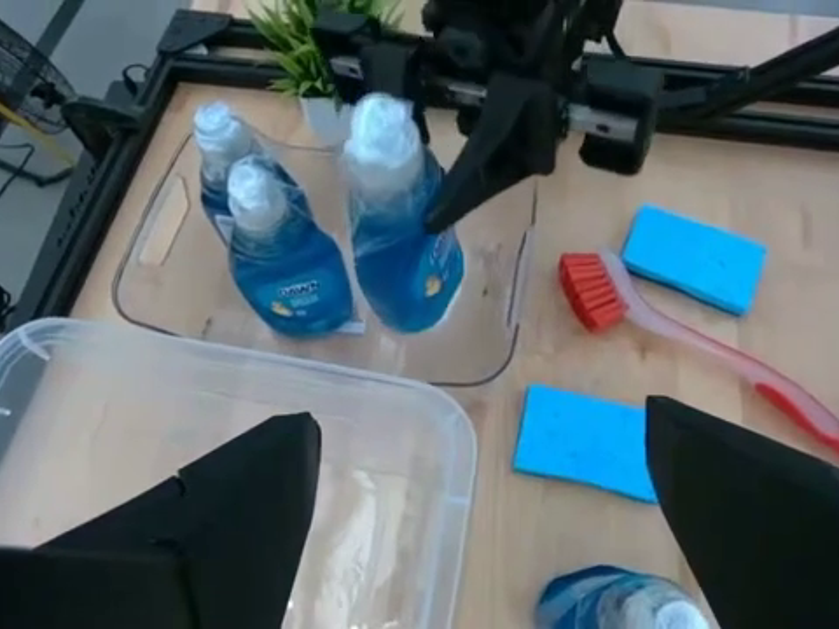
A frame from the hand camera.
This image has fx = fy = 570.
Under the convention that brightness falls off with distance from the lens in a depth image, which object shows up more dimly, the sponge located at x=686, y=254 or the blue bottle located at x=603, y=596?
The sponge.
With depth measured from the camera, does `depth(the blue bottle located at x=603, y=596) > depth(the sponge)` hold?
No.
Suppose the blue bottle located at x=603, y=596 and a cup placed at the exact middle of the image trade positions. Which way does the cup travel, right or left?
Right.
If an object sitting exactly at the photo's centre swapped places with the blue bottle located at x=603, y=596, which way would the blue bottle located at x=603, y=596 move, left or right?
Left.
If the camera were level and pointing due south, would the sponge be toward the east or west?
West.
